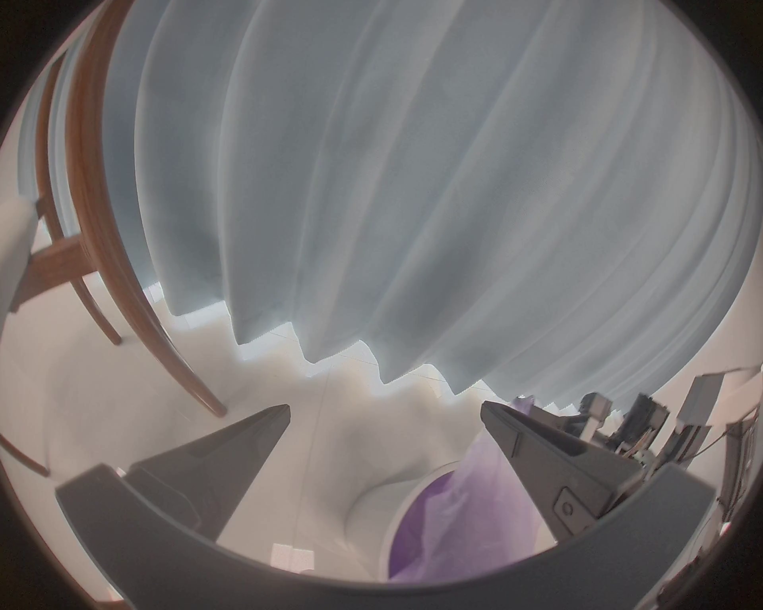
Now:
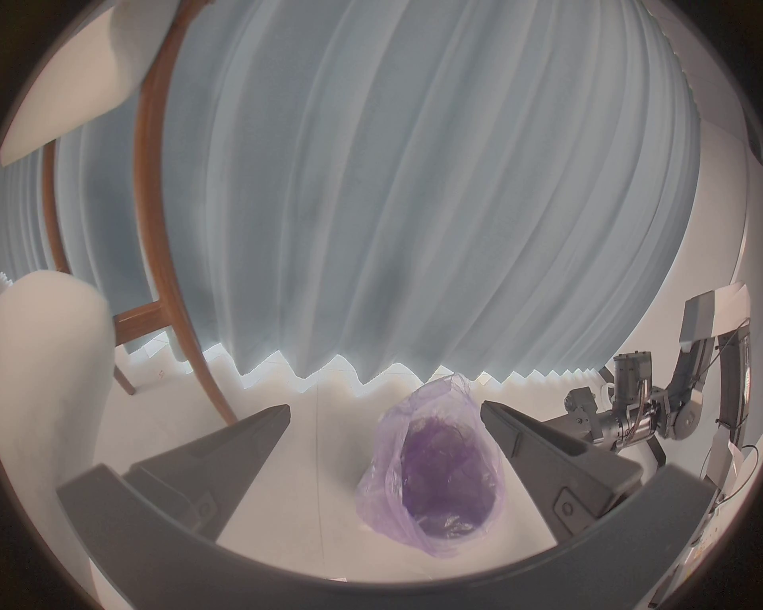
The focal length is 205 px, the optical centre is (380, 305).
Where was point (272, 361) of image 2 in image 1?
[279, 333]
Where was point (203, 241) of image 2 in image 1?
[213, 170]
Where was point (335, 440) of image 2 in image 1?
[336, 447]
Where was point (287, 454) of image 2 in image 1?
[274, 452]
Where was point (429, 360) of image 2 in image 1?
[470, 369]
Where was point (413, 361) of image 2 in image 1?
[449, 366]
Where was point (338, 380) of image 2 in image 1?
[354, 372]
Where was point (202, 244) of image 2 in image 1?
[212, 174]
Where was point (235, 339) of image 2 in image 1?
[234, 301]
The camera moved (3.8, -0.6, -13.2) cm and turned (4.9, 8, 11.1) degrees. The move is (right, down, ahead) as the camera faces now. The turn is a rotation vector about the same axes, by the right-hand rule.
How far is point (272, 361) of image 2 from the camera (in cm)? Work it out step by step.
In image 1: (279, 333)
Lens distortion: too large to triangulate
Depth ≈ 58.6 cm
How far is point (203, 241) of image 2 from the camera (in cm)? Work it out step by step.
In image 1: (213, 170)
Lens distortion: too large to triangulate
Depth ≈ 34.6 cm
